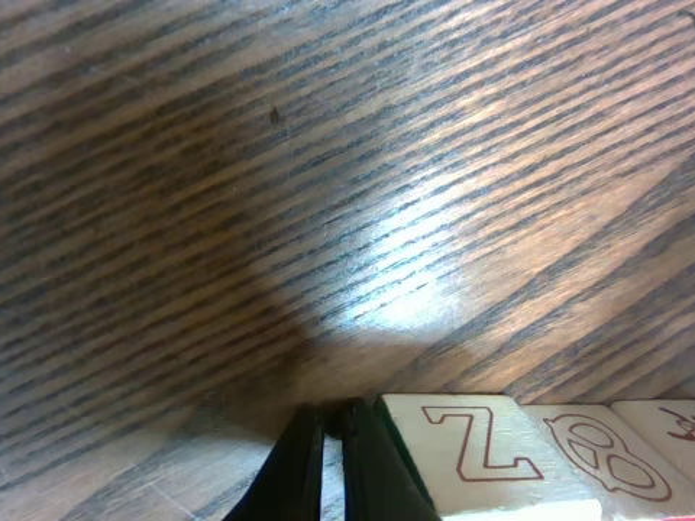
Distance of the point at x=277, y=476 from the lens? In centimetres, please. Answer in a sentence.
I'd estimate 6.4 centimetres.
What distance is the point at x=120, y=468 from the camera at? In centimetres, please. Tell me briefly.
About 8.8 centimetres.
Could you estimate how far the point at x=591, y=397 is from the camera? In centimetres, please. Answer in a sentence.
Its depth is about 11.3 centimetres.
